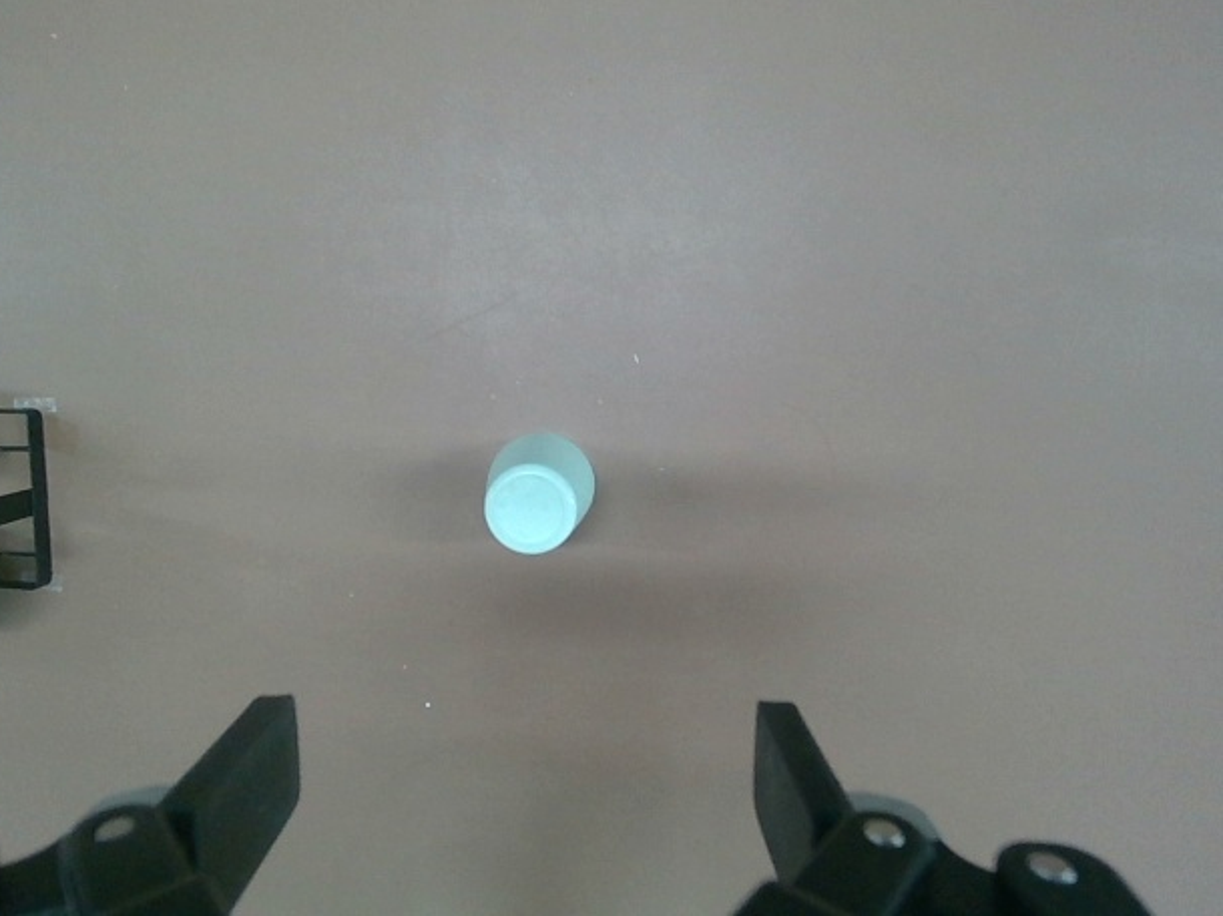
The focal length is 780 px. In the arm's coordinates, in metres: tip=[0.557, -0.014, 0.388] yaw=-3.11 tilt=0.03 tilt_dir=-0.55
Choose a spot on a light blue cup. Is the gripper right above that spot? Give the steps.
Light blue cup: pixel (543, 475)
Where the gripper would land: (578, 478)
Gap right in the picture ≈ -0.021 m
Gap up in the picture ≈ 0.007 m
Picture right, in the arm's axes = (cos(yaw), sin(yaw)) = (cos(-3.11), sin(-3.11)) = (-1.000, -0.032)
Picture up, in the arm's axes = (-sin(yaw), cos(yaw)) = (0.032, -1.000)
Move = gap right × picture right + gap up × picture up = -0.021 × (-1.000, -0.032) + 0.007 × (0.032, -1.000) = (0.021, -0.006) m
Goal = tip + move = (0.557, -0.014) + (0.021, -0.006) = (0.578, -0.020) m
Distance to move = √(0.021² + (-0.006)²) = 0.022 m
Lined up (within 0.02 m)? 0.022 ≥ 0.02, so no
